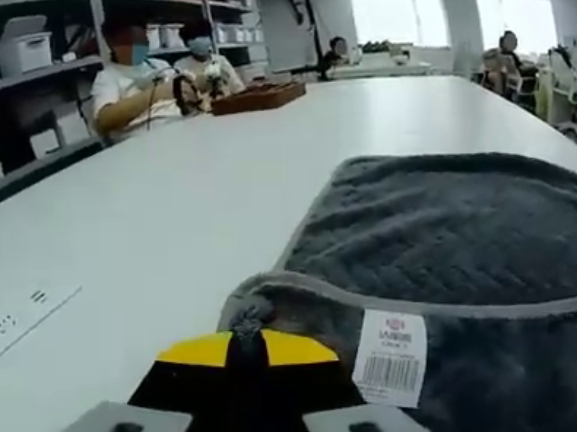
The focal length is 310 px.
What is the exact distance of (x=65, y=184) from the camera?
1.729 ft

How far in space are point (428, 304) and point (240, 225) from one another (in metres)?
0.183

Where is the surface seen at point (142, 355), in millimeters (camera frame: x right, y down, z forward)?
(-82, 83, 153)

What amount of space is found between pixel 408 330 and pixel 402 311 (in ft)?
0.043

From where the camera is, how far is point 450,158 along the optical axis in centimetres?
31.3

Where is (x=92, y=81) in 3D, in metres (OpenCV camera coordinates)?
(-1.723, -1.209, 2.168)

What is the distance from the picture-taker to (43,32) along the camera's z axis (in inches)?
46.69

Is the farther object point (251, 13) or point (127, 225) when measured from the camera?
point (251, 13)

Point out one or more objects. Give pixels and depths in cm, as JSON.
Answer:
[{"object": "white label", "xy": [390, 358], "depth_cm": 11.0}, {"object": "white table", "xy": [136, 226], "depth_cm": 30.7}]

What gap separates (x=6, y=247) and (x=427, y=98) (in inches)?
40.21

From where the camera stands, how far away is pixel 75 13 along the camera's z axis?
1.682 meters

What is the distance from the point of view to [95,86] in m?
1.045

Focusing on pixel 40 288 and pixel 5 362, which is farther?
pixel 40 288

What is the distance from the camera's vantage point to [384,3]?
4.355m

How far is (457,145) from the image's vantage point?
1.330 feet

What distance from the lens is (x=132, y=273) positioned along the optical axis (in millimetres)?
228

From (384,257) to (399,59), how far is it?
3.268 metres

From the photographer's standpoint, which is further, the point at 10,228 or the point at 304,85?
the point at 304,85
